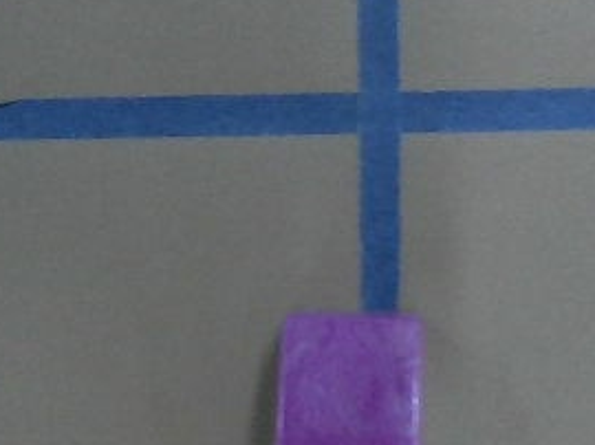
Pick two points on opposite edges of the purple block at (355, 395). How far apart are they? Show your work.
Real size ≈ 3.1 cm
Edges: (280, 395), (419, 395)
Size in pixels = 419 − 280 = 139 px
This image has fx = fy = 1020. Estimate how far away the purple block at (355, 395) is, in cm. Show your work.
Depth = focal length × real size ÷ size in pixels = 1020 × 3.1 ÷ 139 = 22.7 cm
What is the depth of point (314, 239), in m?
0.248
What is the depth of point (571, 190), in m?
0.245
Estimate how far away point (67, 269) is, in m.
0.250
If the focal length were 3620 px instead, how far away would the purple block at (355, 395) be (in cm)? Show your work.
Depth = focal length × real size ÷ size in pixels = 3620 × 3.1 ÷ 139 = 80.7 cm
